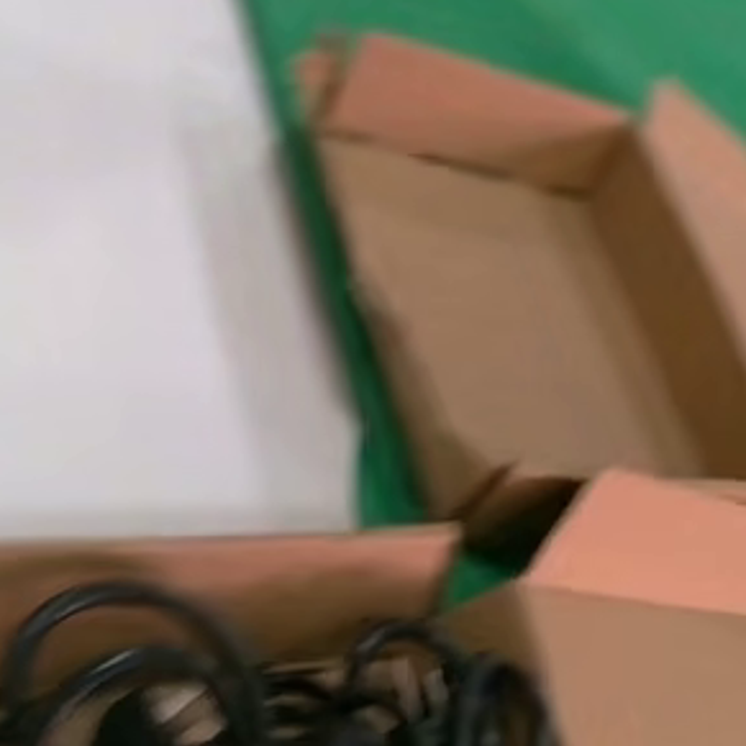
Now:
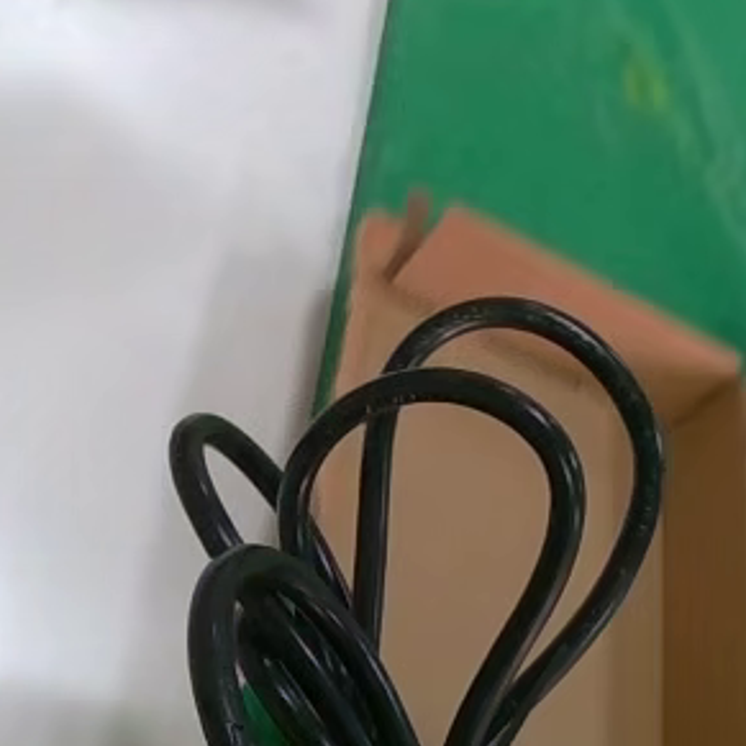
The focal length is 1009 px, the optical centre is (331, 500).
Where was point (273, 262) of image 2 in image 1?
[218, 130]
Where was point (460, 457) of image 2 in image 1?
[437, 249]
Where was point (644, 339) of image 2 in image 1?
[547, 110]
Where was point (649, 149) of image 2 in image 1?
out of view
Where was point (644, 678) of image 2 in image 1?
[653, 386]
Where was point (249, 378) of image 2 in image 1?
[243, 224]
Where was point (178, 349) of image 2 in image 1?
[175, 214]
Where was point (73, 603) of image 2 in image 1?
[186, 433]
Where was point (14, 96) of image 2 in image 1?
out of view
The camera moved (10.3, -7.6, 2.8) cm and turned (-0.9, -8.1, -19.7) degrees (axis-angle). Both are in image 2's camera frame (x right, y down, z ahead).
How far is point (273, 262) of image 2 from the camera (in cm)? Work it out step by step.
In image 1: (218, 130)
Lens distortion: small
Corrected for the turn = (218, 130) rotated by (0.9, 8.1, 19.7) degrees = (493, 119)
Shift in x = 493 - 273 = 220 px
Pixels from centre = 493 - 331 = 162 px
Depth = (focal length * move right - pixels from centre * move ahead) / shift = (1009 * 10.3 - 162 * 2.8) / 220 = (10392.7 - 453.6) / 220 = 9939.1 / 220 = 45.2 cm
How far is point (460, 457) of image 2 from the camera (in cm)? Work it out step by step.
In image 1: (437, 249)
Lens distortion: small
Corrected for the turn = (437, 249) rotated by (0.9, 8.1, 19.7) degrees = (667, 301)
Shift in x = 667 - 460 = 207 px
Pixels from centre = 667 - 331 = 336 px
Depth = (focal length * move right - pixels from centre * move ahead) / shift = (1009 * 10.3 - 336 * 2.8) / 207 = (10392.7 - 940.8) / 207 = 9451.9 / 207 = 45.7 cm
